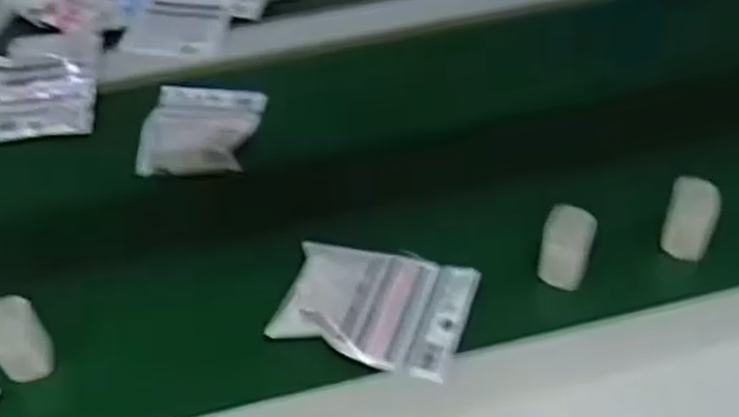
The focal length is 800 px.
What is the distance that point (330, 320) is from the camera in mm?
569

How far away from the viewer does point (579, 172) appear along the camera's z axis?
79.8 cm

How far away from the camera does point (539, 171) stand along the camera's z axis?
82.2 cm

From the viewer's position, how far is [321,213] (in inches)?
35.14

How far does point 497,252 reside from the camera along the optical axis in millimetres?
843

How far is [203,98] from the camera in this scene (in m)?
0.792

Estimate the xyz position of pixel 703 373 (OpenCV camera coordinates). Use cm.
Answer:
(20.5, 10.2, 48.9)

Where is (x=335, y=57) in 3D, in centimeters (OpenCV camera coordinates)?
(-3.7, -16.2, 86.7)

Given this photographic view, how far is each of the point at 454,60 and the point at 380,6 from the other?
9.8 cm

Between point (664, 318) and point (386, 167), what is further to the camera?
point (386, 167)

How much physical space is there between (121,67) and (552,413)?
1.773ft

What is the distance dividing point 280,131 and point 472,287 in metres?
0.370

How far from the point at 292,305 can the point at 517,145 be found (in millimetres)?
355

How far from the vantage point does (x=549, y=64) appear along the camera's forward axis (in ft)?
2.644

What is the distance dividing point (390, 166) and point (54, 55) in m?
0.361

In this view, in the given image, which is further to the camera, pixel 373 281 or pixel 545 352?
pixel 373 281

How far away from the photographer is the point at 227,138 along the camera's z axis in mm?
705

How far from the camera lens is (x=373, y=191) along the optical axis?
0.883m

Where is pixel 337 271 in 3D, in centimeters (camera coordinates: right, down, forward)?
(-2.4, 4.8, 60.0)

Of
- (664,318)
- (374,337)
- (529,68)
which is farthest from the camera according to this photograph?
(529,68)

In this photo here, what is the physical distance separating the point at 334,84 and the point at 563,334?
1.450ft

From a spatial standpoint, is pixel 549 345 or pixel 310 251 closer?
pixel 549 345

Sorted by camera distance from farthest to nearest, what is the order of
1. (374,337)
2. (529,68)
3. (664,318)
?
(529,68)
(374,337)
(664,318)
